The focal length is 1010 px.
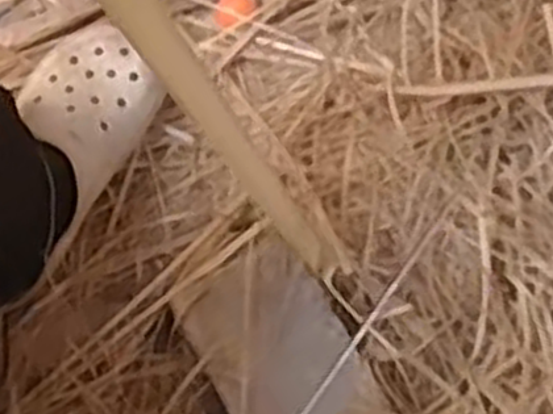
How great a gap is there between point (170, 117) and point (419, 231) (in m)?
0.227

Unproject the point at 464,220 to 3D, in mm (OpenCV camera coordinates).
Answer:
(150, 10, 848)

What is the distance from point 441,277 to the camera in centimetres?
83.0

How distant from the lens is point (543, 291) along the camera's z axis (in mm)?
808

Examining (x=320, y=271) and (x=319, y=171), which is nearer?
(x=320, y=271)

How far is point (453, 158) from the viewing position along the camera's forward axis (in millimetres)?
838

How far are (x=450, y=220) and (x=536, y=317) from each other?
0.099 m

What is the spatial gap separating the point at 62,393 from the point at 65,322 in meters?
0.055

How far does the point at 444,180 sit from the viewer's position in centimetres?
83.8

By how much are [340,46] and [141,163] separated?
0.199 m

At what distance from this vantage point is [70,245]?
0.816 m

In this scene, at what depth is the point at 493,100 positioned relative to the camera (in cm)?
83.5

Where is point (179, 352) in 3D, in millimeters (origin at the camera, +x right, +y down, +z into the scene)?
(-76, 113, 787)

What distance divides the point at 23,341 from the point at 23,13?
29.2 centimetres

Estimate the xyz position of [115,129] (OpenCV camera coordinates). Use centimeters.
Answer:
(-12.7, -6.1, 78.3)

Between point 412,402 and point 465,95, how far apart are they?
0.247m

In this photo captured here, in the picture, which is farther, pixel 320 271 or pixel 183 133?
pixel 183 133

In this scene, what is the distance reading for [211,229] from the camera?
812mm

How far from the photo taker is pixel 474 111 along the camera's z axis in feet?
2.753

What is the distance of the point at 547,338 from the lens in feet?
2.604
